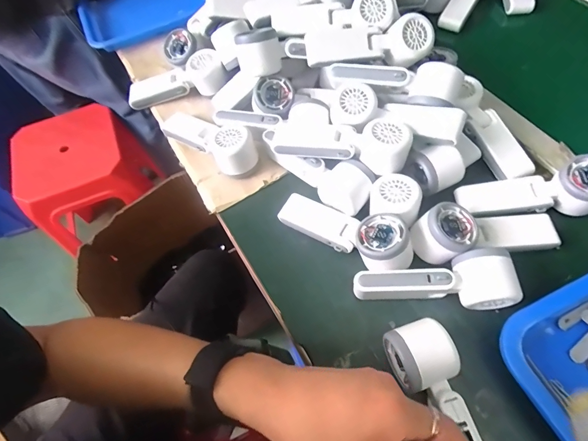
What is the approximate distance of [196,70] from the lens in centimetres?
55.0

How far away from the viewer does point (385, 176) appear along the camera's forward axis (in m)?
0.422

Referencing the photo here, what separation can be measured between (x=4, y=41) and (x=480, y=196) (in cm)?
103.8

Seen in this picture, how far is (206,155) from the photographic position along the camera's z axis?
1.696 ft

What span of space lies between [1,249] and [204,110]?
1.528 meters

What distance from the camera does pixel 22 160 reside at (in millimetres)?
1041

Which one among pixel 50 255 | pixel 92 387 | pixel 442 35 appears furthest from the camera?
pixel 50 255

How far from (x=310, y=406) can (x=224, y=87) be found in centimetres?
48.0

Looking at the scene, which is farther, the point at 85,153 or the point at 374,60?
the point at 85,153

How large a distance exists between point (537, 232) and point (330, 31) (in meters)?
0.369

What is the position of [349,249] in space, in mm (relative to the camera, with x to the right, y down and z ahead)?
(67, 35, 418)

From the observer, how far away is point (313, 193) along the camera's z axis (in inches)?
18.09

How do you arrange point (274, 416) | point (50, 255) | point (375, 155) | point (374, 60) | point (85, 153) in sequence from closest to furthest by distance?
point (274, 416) → point (375, 155) → point (374, 60) → point (85, 153) → point (50, 255)

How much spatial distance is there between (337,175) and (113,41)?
0.544 metres

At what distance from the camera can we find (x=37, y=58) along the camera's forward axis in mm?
837

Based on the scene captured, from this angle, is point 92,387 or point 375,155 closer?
point 92,387

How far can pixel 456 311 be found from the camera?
385 millimetres

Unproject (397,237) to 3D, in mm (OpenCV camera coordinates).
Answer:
(112, 18, 374)

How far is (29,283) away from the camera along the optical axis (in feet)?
5.051

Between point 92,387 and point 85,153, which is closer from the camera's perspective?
point 92,387

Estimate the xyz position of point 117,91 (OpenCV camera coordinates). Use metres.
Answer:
(-0.466, -0.342, 0.914)

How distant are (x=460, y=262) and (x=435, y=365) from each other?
0.113m

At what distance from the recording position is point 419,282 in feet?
1.194
